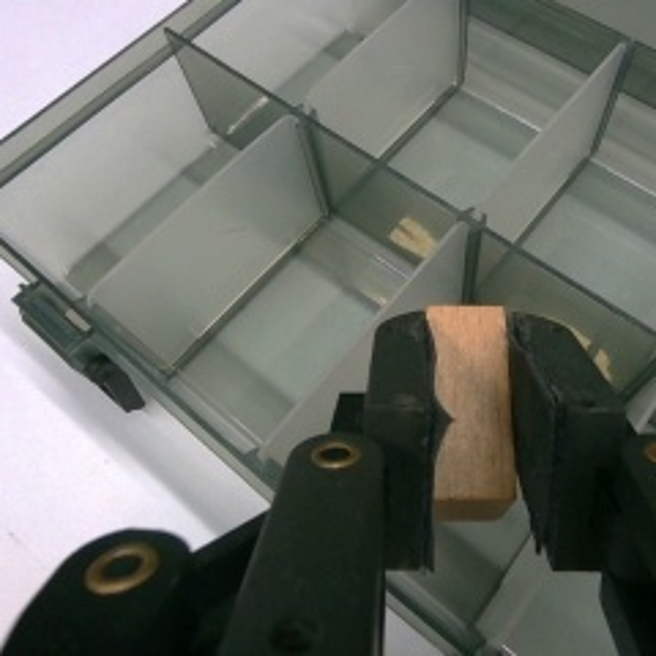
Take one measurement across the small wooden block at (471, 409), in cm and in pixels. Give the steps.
Real size ≈ 3.4 cm
Endpoints: (466, 308), (478, 521)
Size in pixels = √((478 - 466)² + (521 - 308)²) = 213 px
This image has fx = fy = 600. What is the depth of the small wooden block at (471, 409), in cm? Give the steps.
Distance from the camera = focal length · real size / size in pixels = 600 · 3.4 / 213 = 9.6 cm
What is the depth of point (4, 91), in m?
0.20
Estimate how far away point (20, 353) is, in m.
0.16
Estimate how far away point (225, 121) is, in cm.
16.8
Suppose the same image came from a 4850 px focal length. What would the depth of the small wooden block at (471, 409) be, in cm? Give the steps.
Distance from the camera = focal length · real size / size in pixels = 4850 · 3.4 / 213 = 77.4 cm
